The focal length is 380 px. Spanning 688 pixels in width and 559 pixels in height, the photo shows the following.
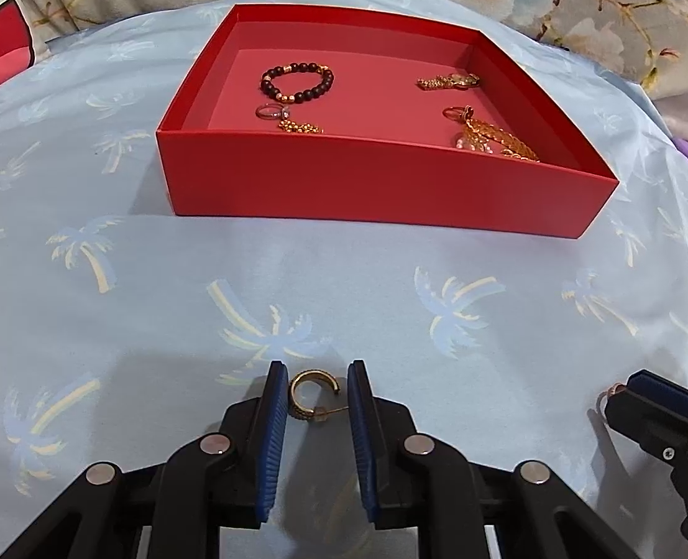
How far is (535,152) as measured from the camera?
251mm

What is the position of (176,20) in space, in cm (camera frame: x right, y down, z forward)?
(-18.4, -29.5, 32.9)

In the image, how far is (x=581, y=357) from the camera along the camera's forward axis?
0.501ft

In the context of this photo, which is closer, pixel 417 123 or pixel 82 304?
pixel 82 304

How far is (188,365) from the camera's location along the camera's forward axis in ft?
0.41

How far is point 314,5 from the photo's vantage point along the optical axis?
28.5cm

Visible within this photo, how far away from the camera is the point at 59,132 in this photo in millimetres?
214

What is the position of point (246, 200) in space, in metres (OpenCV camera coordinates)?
(-0.045, -0.036, 0.170)

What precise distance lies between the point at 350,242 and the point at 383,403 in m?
0.10

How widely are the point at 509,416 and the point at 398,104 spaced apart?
0.24 m

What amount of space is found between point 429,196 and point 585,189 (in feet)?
0.31

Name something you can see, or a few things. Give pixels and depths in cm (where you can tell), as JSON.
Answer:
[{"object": "red tray", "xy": [378, 192], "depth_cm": 17.2}, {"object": "dark bead bracelet", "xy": [298, 80]}, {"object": "palm-print blue sheet", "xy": [5, 273], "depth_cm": 13.3}, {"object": "gold hoop earring", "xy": [310, 397]}]

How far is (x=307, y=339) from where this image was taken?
0.14 m

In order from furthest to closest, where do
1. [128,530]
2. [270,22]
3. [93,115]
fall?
[270,22]
[93,115]
[128,530]

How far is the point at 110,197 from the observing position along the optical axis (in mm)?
176

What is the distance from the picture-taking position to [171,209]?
17.5 centimetres

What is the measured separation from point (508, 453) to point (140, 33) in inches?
18.29

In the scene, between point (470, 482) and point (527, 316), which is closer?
point (470, 482)
